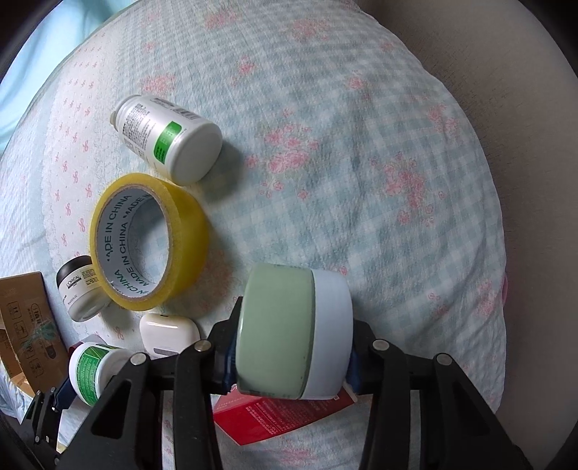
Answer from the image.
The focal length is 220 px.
Operator: Give me the depth of the surface at <419, 109>.
Robot: 14.5 cm
Operator: How far away does the surface at <411, 91> sit from the point where this was shot?
Robot: 14.6 cm
Operator: Answer this for the image: the surface at <220, 337> closer to the camera than the surface at <314, 437>? Return a boolean.
Robot: true
Operator: What is the depth value of the surface at <315, 126>?
Robot: 14.6 cm
Operator: What's the depth to the surface at <480, 249>?
Robot: 14.9 cm
Operator: How far is the surface at <387, 315> from where the picture was taken?
Robot: 15.3 cm
Operator: Next, the distance between the surface at <411, 91> and the surface at <480, 249>.
Robot: 16.1 cm
